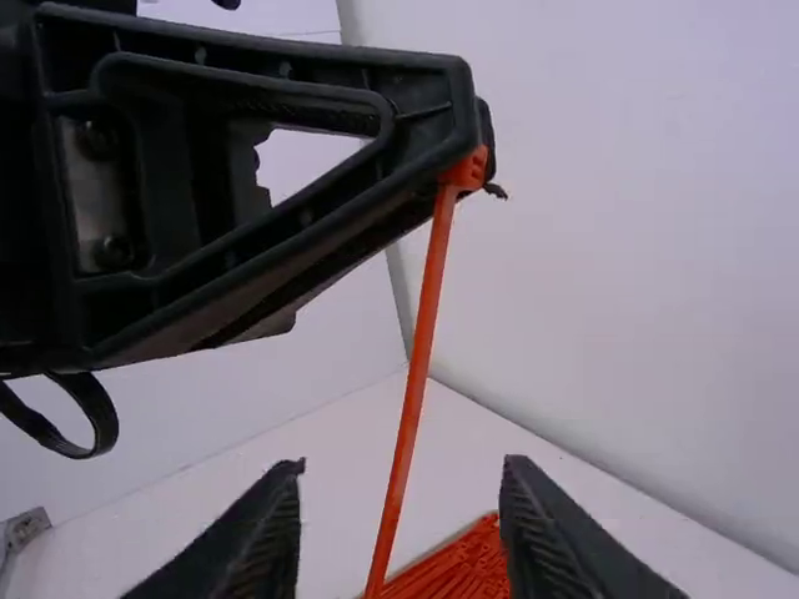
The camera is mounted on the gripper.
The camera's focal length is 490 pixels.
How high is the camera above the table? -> 0.428 metres
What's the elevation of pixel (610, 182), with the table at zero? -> 0.347 metres
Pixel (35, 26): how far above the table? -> 0.457 metres
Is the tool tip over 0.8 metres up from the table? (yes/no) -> no
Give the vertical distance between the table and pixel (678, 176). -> 0.351 metres
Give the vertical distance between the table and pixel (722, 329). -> 0.210 metres
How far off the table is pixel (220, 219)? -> 0.418 metres
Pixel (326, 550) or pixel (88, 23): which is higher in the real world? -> pixel (88, 23)
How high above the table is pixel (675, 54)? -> 0.455 metres
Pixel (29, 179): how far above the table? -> 0.433 metres
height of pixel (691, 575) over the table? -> 0.000 metres
